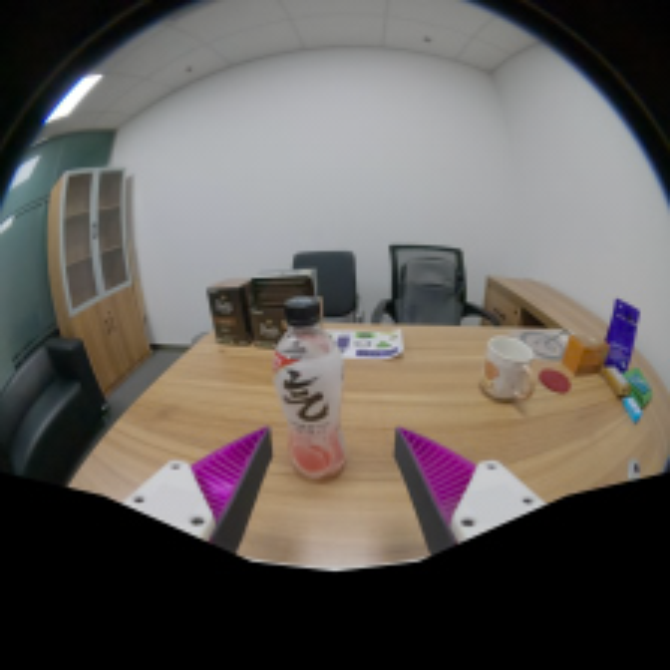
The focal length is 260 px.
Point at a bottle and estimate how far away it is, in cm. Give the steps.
Position in the image: (309, 366)
Edge pixels: (276, 387), (339, 387)
Apparent size = 339 − 276 = 63 px
True size ≈ 5.5 cm
Distance = focal length × true size / apparent size = 260 × 5.5 / 63 = 22.7 cm
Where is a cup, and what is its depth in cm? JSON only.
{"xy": [506, 375], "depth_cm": 35.2}
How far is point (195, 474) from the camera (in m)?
0.092
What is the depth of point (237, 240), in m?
1.683
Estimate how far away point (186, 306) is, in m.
1.921
